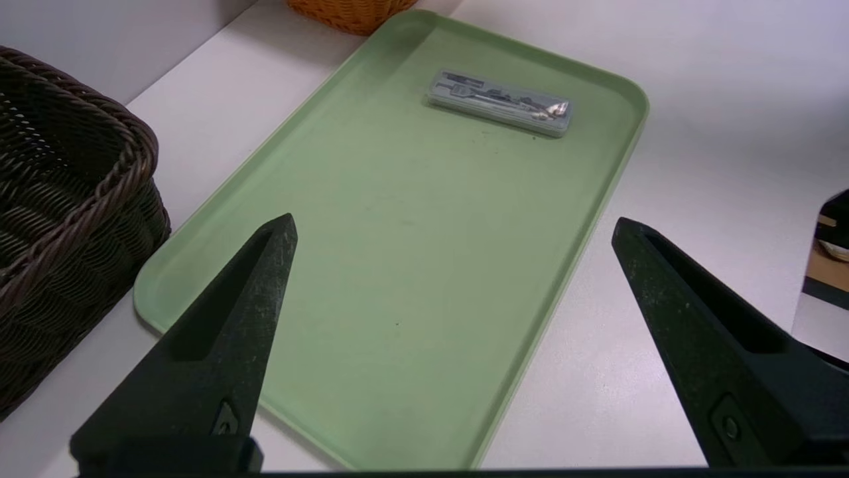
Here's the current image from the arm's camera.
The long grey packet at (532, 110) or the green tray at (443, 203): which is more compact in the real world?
the long grey packet

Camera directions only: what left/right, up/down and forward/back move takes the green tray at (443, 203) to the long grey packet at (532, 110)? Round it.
right 8 cm / up 8 cm / forward 3 cm

